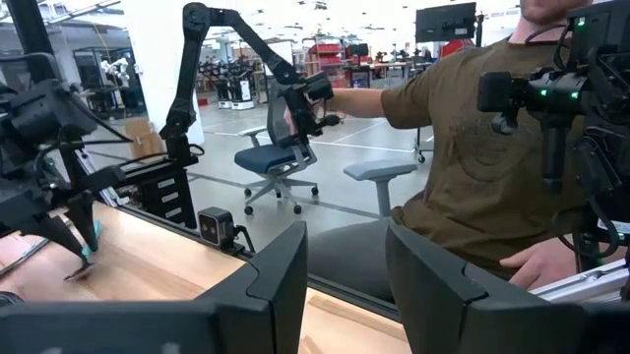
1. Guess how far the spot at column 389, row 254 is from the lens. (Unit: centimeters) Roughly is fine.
10 centimetres
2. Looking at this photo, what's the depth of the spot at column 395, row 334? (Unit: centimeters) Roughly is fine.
29 centimetres
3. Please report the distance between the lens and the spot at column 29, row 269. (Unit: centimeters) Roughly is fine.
44 centimetres
